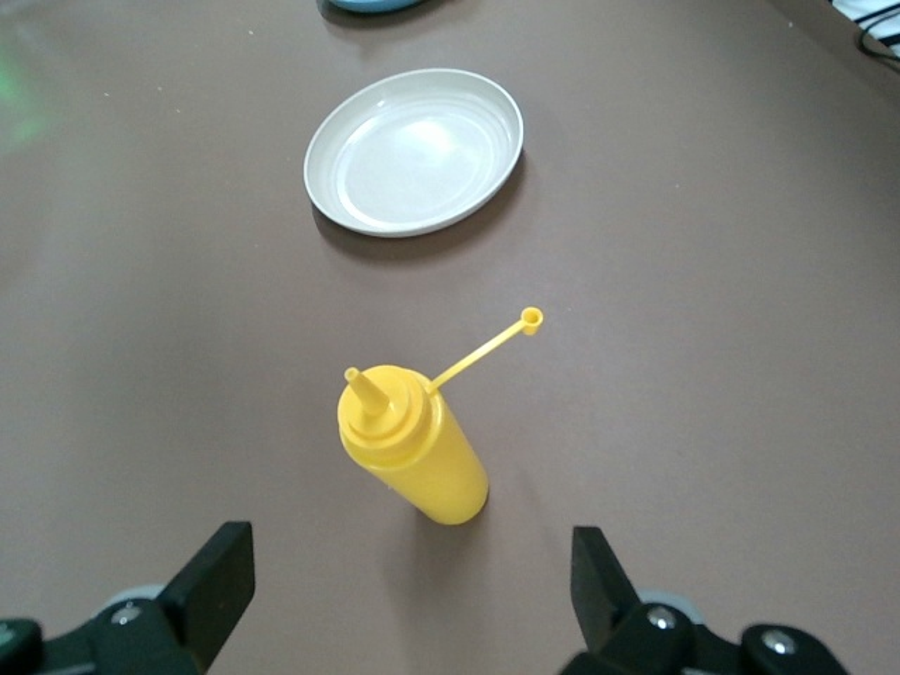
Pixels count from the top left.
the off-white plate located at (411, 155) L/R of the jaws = left
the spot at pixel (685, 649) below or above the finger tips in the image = below
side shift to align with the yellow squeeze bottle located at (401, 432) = left by 1 cm
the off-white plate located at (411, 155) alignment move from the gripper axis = left by 2 cm, up by 19 cm
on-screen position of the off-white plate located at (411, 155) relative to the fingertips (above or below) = above
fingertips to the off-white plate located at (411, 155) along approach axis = 36 cm
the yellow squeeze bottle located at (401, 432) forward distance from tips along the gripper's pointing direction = 6 cm
